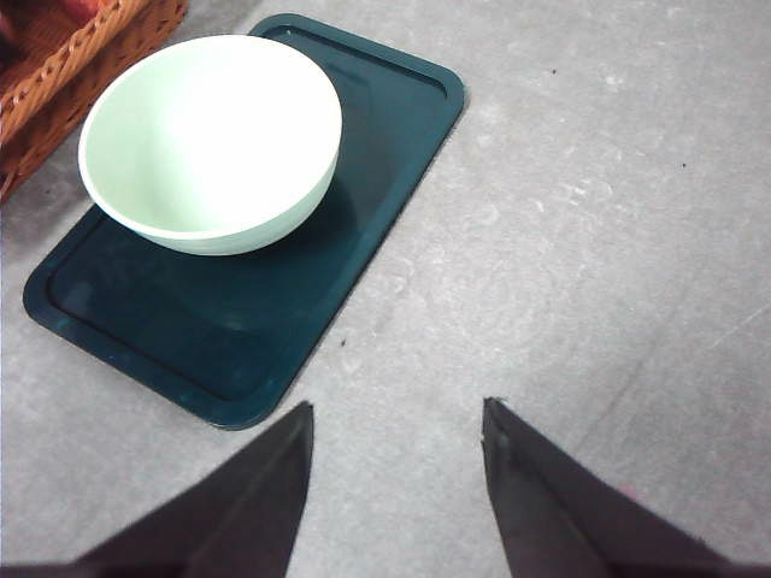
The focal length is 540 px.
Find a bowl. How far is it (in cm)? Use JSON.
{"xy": [207, 151], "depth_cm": 33.2}
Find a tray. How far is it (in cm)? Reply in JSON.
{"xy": [215, 331], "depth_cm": 29.7}
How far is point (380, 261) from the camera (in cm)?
31.6
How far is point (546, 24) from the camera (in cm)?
39.4
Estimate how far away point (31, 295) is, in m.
0.31
